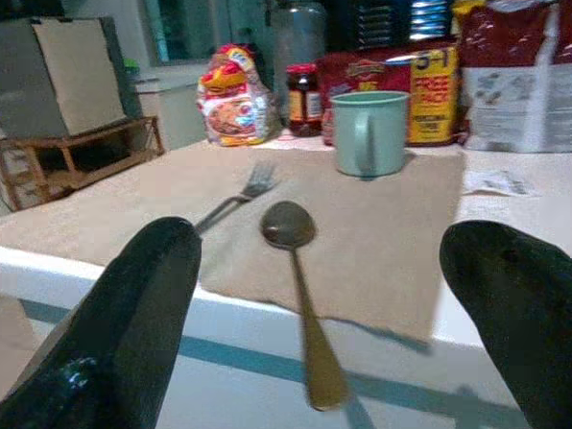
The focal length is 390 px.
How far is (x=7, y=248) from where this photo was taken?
1.105ft

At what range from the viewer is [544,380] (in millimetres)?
68

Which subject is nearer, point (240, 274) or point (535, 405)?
point (535, 405)

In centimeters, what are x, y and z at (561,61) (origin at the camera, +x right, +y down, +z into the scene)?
(29.2, -16.2, 40.3)

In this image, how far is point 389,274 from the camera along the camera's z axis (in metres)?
0.243

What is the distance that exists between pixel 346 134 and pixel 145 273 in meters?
0.359

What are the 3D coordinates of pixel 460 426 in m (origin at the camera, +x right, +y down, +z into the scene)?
(0.101, 0.123, 0.226)

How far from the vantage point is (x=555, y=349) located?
64 mm

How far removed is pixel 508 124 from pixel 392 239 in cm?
26.5

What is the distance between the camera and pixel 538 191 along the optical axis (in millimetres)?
343

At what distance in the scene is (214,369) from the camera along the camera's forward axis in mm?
295

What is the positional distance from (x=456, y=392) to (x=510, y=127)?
1.154ft

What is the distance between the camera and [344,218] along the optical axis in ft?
1.065

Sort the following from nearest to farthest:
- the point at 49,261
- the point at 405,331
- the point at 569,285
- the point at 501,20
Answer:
the point at 569,285, the point at 405,331, the point at 49,261, the point at 501,20

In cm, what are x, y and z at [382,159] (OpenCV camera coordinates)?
(10.1, -5.7, 40.3)

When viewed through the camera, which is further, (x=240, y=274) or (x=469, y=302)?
(x=240, y=274)

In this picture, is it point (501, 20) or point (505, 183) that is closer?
point (505, 183)

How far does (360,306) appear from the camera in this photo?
21.7 cm

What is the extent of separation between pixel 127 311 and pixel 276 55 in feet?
2.117

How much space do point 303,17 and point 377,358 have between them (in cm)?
55.9

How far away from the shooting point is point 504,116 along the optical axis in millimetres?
438

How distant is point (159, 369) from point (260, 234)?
0.763 ft

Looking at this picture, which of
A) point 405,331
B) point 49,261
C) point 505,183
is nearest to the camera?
point 405,331
